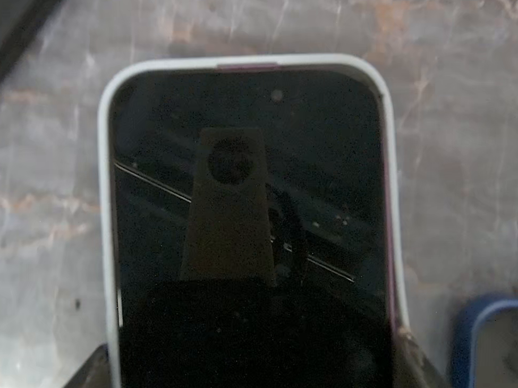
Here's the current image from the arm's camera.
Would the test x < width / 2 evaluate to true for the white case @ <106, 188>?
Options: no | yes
yes

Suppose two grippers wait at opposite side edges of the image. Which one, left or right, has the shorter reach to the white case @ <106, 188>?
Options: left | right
left

